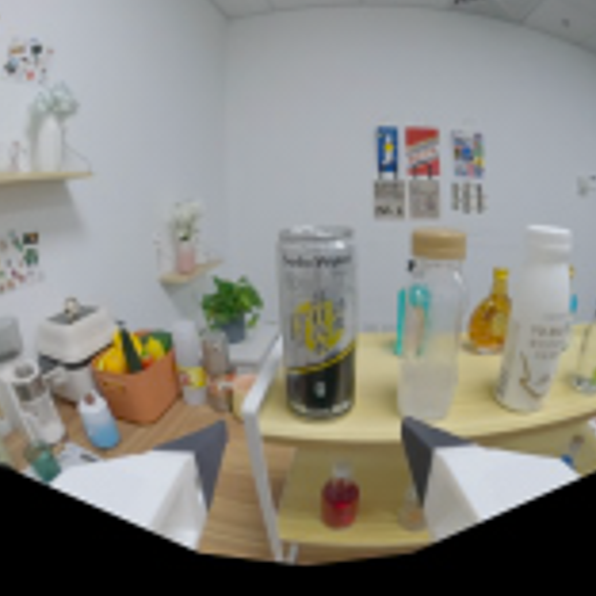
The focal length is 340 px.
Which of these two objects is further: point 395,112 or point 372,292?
point 372,292

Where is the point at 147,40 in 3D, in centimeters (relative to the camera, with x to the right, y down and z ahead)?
(-65.6, -106.5, 97.4)

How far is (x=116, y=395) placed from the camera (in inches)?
26.26

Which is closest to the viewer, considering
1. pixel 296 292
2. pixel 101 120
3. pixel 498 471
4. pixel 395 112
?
pixel 498 471

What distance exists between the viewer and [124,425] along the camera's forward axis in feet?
2.250

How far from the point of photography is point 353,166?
6.140 feet

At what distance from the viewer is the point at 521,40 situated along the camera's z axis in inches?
52.82

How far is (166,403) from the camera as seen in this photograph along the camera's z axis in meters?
0.751

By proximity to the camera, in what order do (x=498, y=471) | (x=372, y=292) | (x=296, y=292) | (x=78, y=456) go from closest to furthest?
(x=498, y=471), (x=296, y=292), (x=78, y=456), (x=372, y=292)

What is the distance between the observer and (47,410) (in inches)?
21.82

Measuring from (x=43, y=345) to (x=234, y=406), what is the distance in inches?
20.73

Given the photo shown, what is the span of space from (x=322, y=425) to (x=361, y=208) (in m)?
1.847

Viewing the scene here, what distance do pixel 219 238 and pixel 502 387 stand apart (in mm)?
1941

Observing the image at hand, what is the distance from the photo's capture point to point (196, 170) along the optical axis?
1.632 m

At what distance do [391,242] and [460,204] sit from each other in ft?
1.642

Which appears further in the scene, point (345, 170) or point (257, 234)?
point (257, 234)

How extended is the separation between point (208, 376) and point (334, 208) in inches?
58.04

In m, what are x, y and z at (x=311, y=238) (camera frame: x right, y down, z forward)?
(0.008, -0.037, 0.206)

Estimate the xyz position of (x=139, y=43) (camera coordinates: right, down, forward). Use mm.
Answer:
(-664, -1010, 937)

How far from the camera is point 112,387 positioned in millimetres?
661

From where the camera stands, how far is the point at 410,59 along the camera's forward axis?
62.53 inches

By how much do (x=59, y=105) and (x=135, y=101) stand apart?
1.813 feet

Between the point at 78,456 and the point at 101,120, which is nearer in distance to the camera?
the point at 78,456
